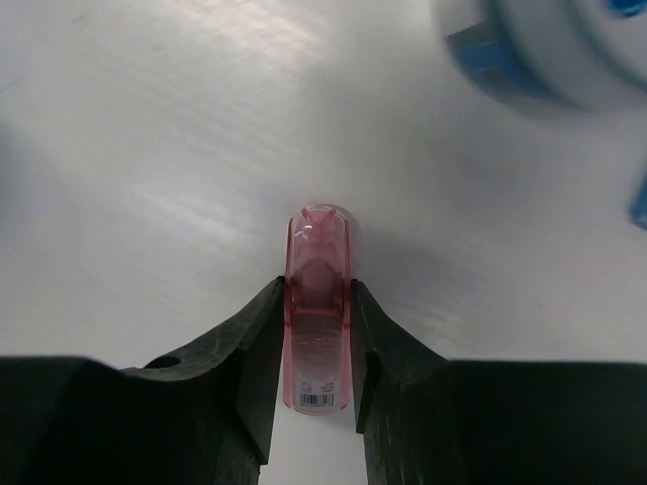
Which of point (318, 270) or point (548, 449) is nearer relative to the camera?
point (548, 449)

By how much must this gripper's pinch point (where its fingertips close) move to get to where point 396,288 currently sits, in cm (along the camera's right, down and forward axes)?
(3.0, -0.1, 0.0)

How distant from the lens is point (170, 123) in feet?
0.430

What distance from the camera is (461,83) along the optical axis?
12.2 centimetres

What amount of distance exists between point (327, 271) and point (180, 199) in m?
0.058

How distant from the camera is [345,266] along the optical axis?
139mm

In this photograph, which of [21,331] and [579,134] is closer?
[579,134]

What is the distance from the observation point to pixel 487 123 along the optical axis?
0.126 metres

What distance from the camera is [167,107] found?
12.9 cm

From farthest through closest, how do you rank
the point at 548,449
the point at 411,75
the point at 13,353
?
the point at 13,353 → the point at 411,75 → the point at 548,449

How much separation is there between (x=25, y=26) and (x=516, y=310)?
0.630 ft

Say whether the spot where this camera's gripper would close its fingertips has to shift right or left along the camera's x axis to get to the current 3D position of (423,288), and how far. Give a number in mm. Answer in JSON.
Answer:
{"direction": "right", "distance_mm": 40}

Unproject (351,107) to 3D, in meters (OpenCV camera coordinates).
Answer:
(0.006, -0.042, 0.127)

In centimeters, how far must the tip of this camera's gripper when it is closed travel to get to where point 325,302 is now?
1.1

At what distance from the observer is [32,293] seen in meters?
0.158

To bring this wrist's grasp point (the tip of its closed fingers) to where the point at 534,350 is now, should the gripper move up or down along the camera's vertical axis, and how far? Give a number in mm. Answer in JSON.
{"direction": "down", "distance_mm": 25}

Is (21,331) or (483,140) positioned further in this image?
(21,331)

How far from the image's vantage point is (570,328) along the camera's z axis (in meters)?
0.152

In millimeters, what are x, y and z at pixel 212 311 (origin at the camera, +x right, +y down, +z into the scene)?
(-47, 29, 157)

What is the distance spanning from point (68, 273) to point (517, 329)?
6.95 inches

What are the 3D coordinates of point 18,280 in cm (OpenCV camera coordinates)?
(-12.5, 1.6, 15.6)

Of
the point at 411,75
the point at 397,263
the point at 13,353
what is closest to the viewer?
the point at 411,75

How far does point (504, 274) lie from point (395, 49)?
0.286ft

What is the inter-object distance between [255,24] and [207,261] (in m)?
0.082

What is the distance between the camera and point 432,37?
0.388ft

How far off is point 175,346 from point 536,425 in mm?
159

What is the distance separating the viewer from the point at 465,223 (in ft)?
0.455
